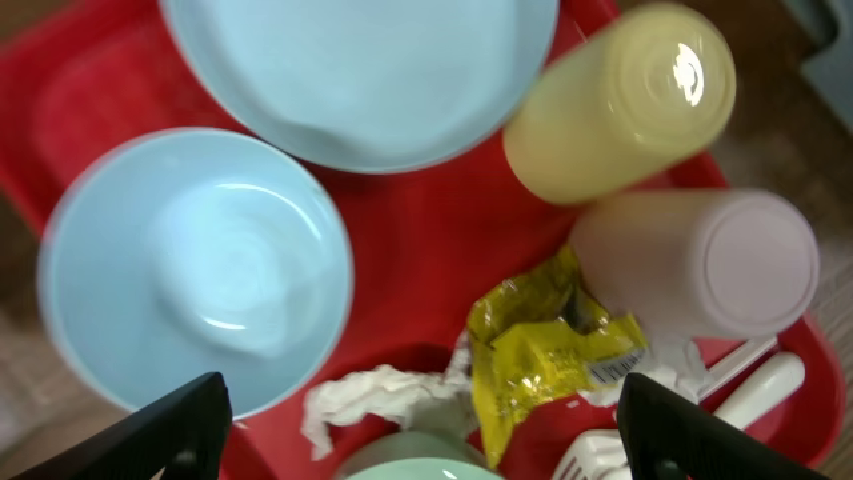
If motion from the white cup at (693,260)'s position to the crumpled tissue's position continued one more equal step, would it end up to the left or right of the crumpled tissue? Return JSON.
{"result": "left"}
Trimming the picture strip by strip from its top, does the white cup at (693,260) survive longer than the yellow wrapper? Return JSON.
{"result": "no"}
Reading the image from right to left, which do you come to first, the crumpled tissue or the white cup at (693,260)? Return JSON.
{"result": "the white cup"}
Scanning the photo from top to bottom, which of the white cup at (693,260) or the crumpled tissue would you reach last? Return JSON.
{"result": "the crumpled tissue"}
